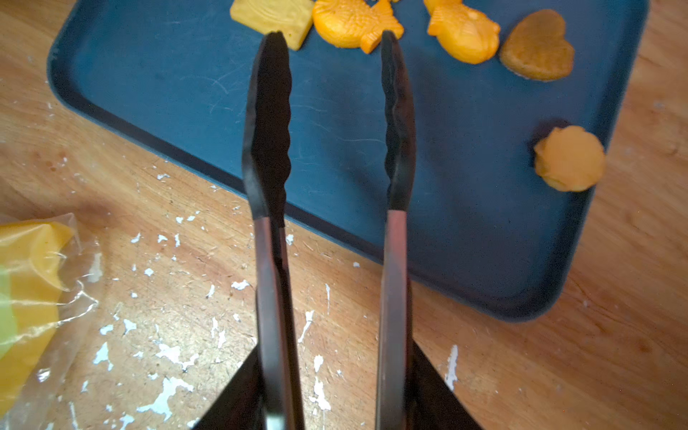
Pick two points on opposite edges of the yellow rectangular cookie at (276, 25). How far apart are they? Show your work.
Physical span ≈ 5.0 cm
Opposite edges: (245, 25), (311, 25)
Span in the image = 311 - 245 = 66 px
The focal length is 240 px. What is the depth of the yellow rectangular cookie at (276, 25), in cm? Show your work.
Distance = focal length × physical span / span in the image = 240 × 5.0 / 66 = 18.2 cm
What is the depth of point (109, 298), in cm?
16.7
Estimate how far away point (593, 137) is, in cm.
16.0
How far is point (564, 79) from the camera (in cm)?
18.4
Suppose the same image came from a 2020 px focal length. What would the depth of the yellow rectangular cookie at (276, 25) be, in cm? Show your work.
Distance = focal length × physical span / span in the image = 2020 × 5.0 / 66 = 153.0 cm
